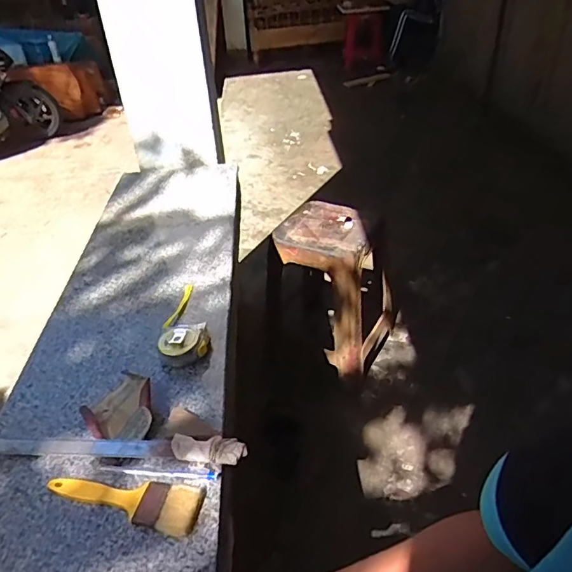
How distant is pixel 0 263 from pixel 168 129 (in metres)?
1.667

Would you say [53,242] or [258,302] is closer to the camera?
[258,302]

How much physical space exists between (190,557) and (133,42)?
3.495ft

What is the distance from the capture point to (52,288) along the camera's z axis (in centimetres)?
214.0

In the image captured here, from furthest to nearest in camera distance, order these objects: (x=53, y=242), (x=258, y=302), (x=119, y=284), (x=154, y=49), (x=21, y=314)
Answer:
1. (x=53, y=242)
2. (x=21, y=314)
3. (x=258, y=302)
4. (x=154, y=49)
5. (x=119, y=284)

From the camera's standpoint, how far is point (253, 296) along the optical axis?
5.079 ft

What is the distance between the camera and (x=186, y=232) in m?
0.989

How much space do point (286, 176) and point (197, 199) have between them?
1.699m

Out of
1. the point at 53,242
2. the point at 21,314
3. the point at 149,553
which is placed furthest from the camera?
the point at 53,242

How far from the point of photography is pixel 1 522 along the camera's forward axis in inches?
20.35

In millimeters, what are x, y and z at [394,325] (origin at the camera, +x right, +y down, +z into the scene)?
(367, 132, 1617)

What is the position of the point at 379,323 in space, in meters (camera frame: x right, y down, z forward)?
(0.287, 0.116, 1.471)

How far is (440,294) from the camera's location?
76.27 inches

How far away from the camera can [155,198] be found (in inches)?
43.46

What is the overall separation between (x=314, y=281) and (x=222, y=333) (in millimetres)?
897

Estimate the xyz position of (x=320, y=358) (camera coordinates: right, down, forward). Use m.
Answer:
(0.099, 0.206, 1.374)

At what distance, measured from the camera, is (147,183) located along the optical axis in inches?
46.20

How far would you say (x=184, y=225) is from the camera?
101.5cm

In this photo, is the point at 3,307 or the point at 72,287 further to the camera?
the point at 3,307

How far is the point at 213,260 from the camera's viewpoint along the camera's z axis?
34.96 inches

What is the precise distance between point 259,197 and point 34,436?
2008 millimetres

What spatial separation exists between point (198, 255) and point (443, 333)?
107.9 cm

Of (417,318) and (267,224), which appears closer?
(417,318)
